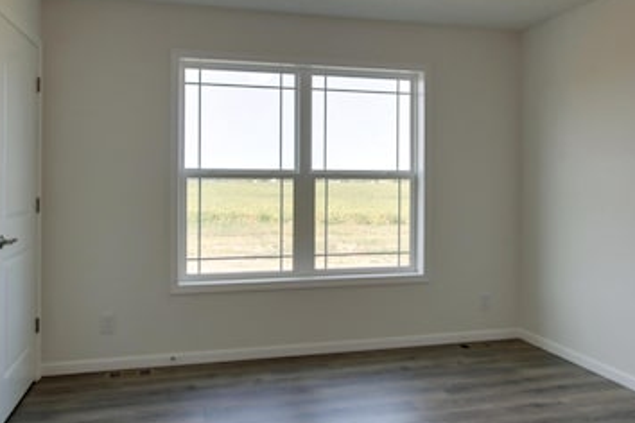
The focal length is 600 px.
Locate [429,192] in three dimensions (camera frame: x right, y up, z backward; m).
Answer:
(0.87, 0.15, -4.60)

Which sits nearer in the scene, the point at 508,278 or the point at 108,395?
the point at 108,395

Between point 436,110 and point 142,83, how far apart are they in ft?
6.96

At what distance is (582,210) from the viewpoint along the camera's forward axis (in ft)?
13.1

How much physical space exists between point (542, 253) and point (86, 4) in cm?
364

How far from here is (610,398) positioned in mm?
3412

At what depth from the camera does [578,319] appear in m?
4.07

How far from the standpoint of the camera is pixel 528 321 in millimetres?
4682

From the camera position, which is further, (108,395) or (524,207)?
(524,207)

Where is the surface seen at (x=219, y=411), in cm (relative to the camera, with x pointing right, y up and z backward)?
(-52, -109, -344)

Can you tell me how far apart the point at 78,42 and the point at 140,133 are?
69cm

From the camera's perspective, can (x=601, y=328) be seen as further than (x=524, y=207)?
No

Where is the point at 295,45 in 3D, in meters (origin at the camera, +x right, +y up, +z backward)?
(-0.15, 1.19, -4.33)

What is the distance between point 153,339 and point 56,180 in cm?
122

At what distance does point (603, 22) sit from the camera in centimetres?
370

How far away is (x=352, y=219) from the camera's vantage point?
15.1 feet

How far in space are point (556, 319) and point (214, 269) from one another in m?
2.51

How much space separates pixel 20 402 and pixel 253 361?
140cm

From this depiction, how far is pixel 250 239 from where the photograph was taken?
4.44 metres

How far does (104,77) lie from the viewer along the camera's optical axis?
4118 mm

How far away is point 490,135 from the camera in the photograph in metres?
4.68
